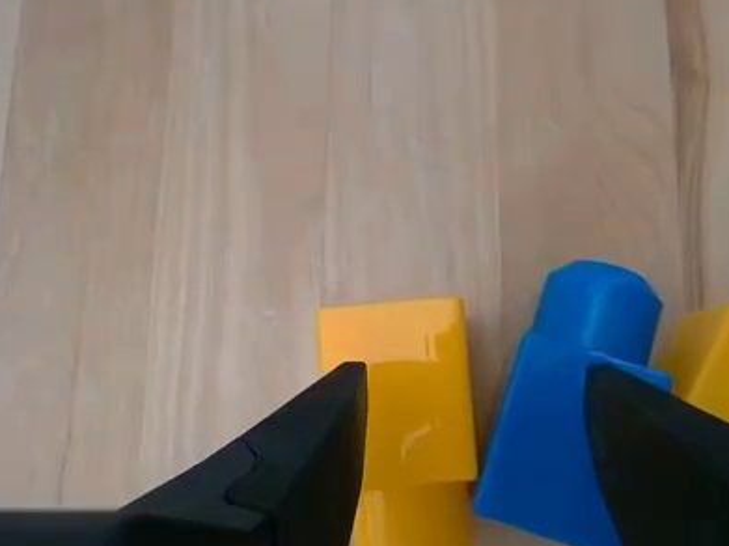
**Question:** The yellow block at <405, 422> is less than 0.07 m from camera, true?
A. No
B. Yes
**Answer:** A

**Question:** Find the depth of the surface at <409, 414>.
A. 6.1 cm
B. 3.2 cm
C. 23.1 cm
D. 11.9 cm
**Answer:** D

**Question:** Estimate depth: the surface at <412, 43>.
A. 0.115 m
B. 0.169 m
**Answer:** B

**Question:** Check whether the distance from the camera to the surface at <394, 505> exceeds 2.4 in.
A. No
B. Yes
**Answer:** B

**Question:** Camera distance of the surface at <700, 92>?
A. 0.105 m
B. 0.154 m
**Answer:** B

